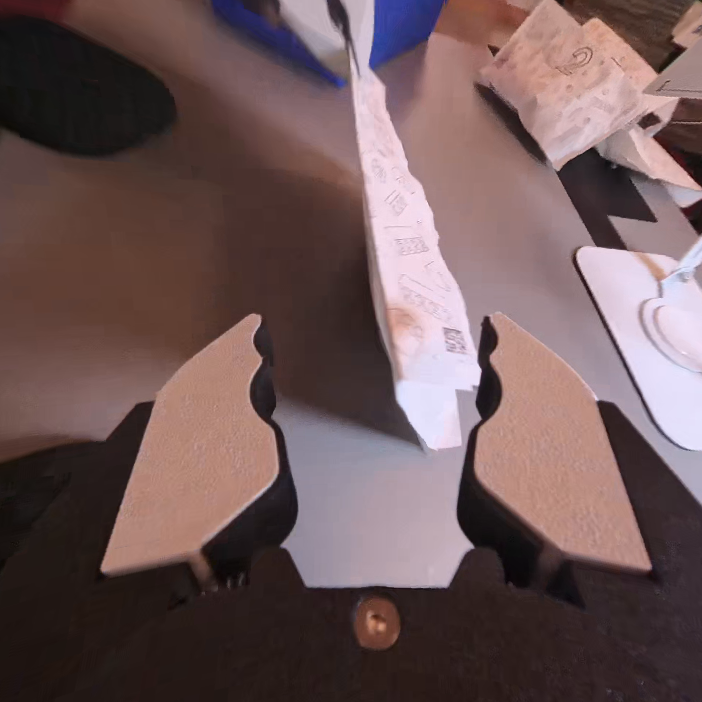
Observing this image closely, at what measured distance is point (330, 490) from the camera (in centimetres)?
24.2

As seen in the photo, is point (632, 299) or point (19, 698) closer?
point (19, 698)

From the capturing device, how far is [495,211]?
1.380ft

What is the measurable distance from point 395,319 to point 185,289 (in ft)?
0.619

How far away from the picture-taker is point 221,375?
99 mm

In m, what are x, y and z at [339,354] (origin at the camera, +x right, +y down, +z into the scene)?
(-0.007, 0.001, 0.290)

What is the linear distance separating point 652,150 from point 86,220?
0.648 meters

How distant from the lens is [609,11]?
381.6 centimetres

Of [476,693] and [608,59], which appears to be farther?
[608,59]

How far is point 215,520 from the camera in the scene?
67mm

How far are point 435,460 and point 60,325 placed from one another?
0.815 ft

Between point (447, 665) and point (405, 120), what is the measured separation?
531 mm

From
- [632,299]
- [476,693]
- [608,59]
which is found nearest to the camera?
[476,693]

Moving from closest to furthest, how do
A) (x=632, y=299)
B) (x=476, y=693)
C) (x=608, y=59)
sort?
(x=476, y=693) → (x=632, y=299) → (x=608, y=59)

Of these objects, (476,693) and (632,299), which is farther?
(632,299)

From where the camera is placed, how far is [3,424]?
0.735 feet

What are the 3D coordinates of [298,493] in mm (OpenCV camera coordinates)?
(-29, 82, 238)

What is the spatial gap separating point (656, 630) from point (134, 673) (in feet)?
0.210

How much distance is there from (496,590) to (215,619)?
0.036m

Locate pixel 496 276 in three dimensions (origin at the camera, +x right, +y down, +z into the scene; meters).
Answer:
(0.139, -0.072, 0.370)

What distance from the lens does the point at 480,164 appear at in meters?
0.462

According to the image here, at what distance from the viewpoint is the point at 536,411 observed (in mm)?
85

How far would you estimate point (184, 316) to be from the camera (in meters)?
0.278
